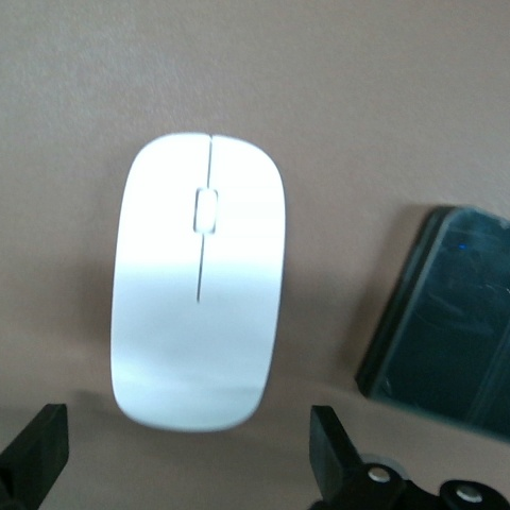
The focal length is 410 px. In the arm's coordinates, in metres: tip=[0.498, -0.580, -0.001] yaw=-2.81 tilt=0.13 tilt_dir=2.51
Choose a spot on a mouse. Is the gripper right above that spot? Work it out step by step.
Mouse: pixel (199, 268)
Where the gripper would land: (189, 415)
Error right in the picture ≈ 0.005 m
Error up in the picture ≈ 0.064 m
Picture right, in the arm's axes = (cos(yaw), sin(yaw)) = (cos(-2.81), sin(-2.81)) = (-0.946, -0.326)
Picture up, in the arm's axes = (-sin(yaw), cos(yaw)) = (0.326, -0.946)
Move = error right × picture right + error up × picture up = 0.005 × (-0.946, -0.326) + 0.064 × (0.326, -0.946) = (0.016, -0.062) m
New position = tip + move = (0.498, -0.580) + (0.016, -0.062) = (0.514, -0.642) m
Length of the move = √(0.016² + (-0.062)²) = 0.064 m
Lined up (within 0.02 m)? 0.064 ≥ 0.02, so no
